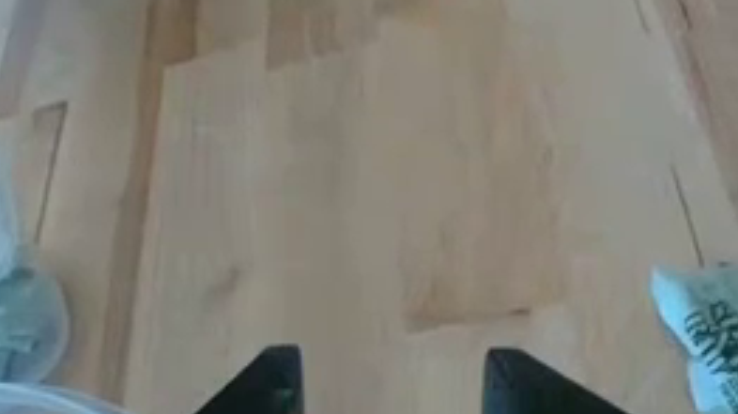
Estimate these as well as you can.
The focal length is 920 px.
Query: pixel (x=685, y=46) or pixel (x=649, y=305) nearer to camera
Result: pixel (x=649, y=305)
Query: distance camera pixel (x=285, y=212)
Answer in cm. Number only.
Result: 29.1
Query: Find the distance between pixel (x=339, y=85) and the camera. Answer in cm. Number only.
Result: 31.9
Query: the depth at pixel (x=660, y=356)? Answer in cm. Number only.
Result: 22.3
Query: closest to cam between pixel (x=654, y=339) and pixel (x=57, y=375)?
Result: pixel (x=654, y=339)
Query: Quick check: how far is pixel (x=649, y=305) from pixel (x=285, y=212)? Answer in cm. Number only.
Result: 11.5
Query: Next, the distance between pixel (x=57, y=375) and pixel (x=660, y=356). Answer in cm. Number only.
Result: 17.7
